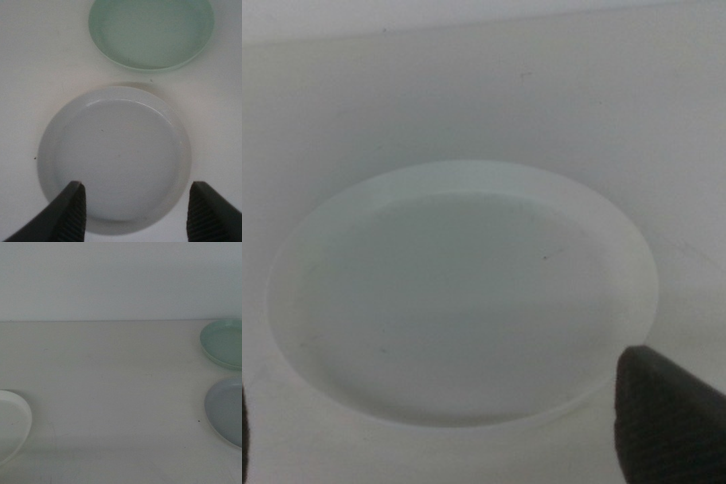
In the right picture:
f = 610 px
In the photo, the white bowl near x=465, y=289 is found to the right of the gripper.
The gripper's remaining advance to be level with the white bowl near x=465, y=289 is 7 inches.
